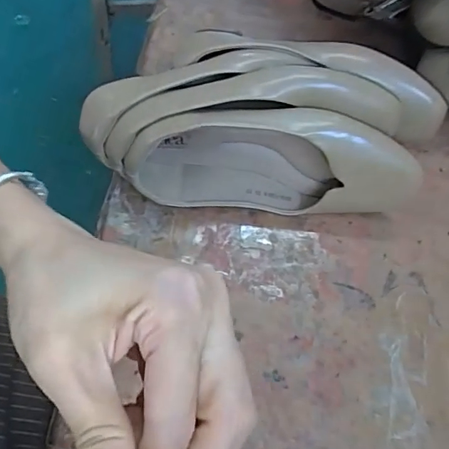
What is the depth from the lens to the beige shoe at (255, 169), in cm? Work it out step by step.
Opposite edges: (124, 165), (420, 165)
Actual span across the view ≈ 25.3 cm
Span in the image = 420 - 124 = 296 px
Focal length ≈ 460 px
Distance from the camera = focal length * actual span / span in the image = 460 * 25.3 / 296 = 39.3 cm
